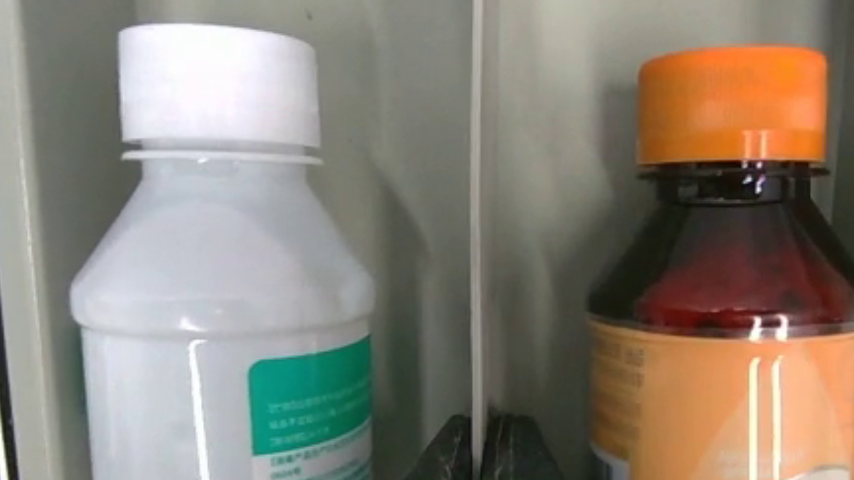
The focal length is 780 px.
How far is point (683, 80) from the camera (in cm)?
11.1
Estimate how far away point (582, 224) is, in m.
0.144
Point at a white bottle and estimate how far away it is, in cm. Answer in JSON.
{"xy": [224, 297], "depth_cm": 10.7}
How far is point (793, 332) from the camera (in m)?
0.106
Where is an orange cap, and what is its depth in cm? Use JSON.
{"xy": [748, 103], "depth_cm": 10.8}
